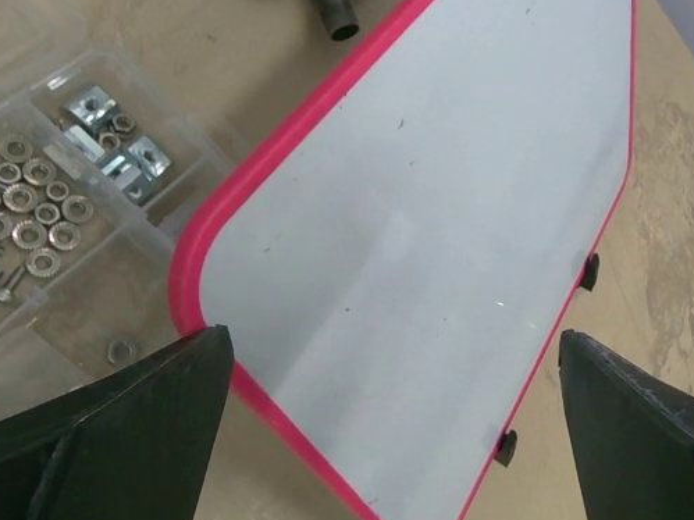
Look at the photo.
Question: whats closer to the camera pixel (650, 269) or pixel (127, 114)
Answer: Pixel (127, 114)

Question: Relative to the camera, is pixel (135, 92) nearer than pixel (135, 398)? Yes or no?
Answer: No

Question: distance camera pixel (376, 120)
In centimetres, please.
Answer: 18.8 centimetres

